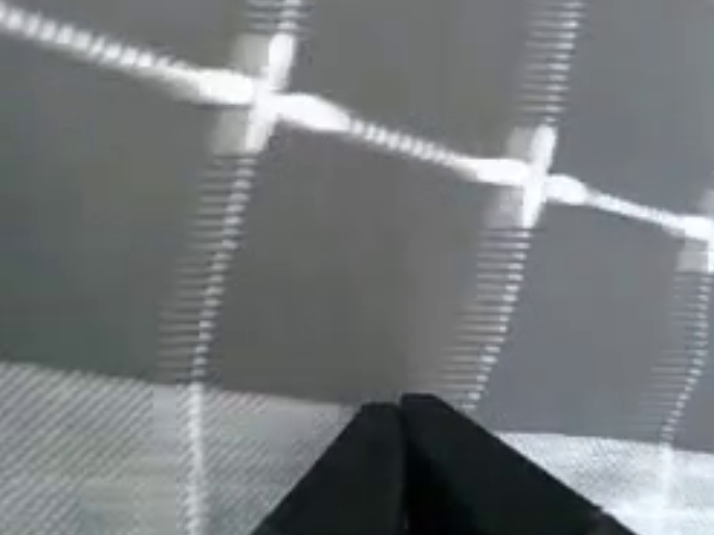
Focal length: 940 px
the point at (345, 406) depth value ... 12 centimetres.
